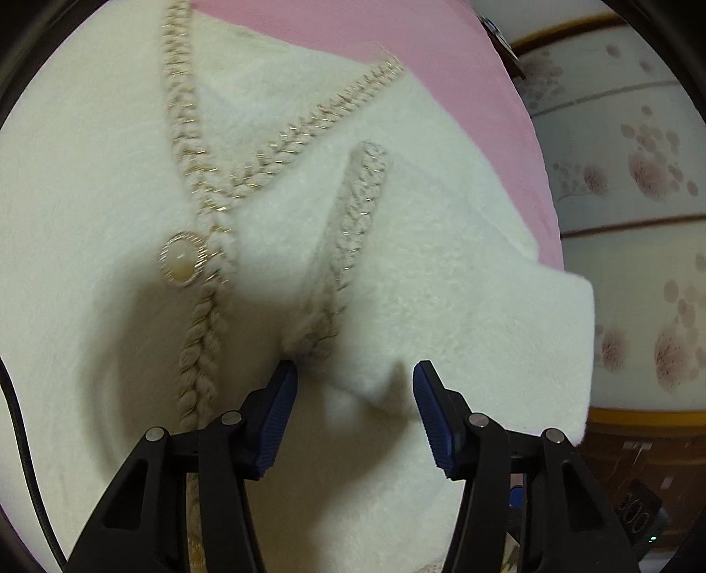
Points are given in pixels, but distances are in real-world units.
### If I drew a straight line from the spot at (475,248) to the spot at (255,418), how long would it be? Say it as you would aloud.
one hundred fifty-eight millimetres

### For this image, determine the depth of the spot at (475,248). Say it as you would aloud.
one hundred sixty-two millimetres

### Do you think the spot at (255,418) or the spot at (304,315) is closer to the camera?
the spot at (255,418)

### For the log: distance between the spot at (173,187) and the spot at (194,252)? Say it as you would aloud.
twenty-seven millimetres

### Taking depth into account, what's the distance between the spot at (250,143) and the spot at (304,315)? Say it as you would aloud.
seventy-seven millimetres

